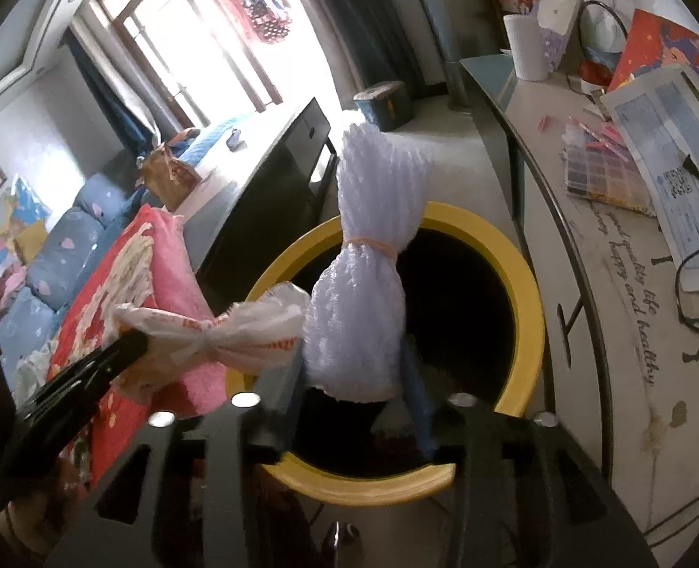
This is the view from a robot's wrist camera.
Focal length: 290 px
As for the surface at <136, 119> and the surface at <239, 248>, the farther away is the surface at <136, 119>.
Measured from the camera, the farther of the surface at <247, 245> and the surface at <299, 146> is the surface at <299, 146>.
The estimated depth of the surface at <383, 123> from the camera is 1.50 meters.
Measured from the camera, the surface at <454, 123> is 1.31 meters away.
The surface at <230, 49> has a depth from the camera of 1.62 meters.
